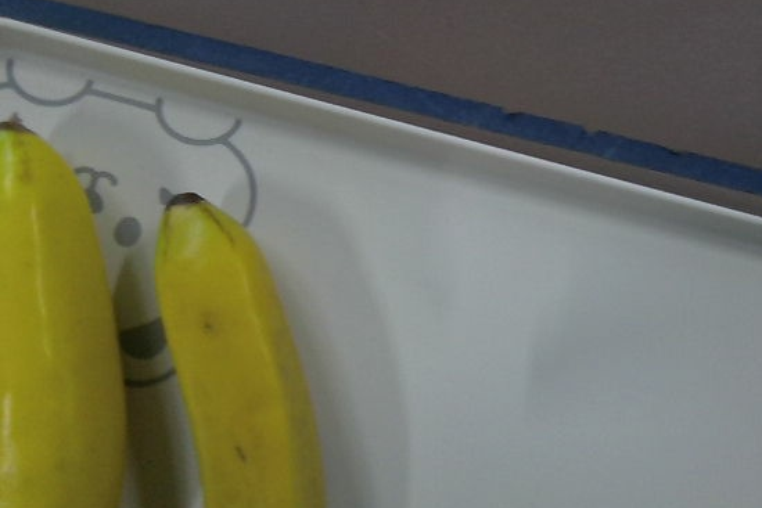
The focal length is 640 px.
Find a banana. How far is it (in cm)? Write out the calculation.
Pixel: (236, 355)
Edge pixels: (178, 374), (296, 349)
Apparent span = √((296 − 178)² + (374 − 349)²) = 121 px
True span ≈ 3.5 cm
Depth = focal length × true span ÷ apparent span = 640 × 3.5 ÷ 121 = 18.5 cm
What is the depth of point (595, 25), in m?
0.25
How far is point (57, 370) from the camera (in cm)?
18.4
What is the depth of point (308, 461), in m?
0.20
